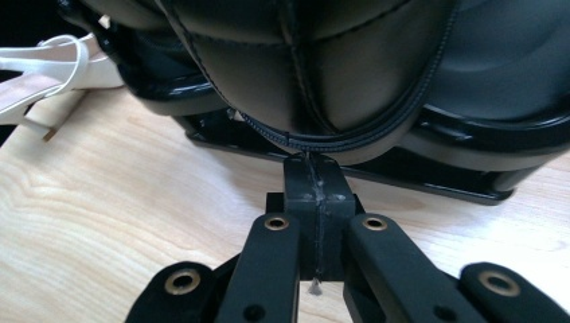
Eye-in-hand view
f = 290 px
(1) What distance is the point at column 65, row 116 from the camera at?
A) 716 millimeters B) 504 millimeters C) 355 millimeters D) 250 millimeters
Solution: C) 355 millimeters
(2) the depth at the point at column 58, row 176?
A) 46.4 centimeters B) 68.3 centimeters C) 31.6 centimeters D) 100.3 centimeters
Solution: C) 31.6 centimeters
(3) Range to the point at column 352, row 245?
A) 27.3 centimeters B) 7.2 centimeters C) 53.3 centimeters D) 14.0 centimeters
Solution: B) 7.2 centimeters
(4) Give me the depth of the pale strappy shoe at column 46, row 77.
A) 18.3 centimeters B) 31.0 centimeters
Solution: B) 31.0 centimeters
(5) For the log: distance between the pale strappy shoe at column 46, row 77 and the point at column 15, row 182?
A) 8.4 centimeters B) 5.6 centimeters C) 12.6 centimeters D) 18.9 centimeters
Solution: C) 12.6 centimeters
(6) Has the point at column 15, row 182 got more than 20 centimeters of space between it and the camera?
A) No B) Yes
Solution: B) Yes
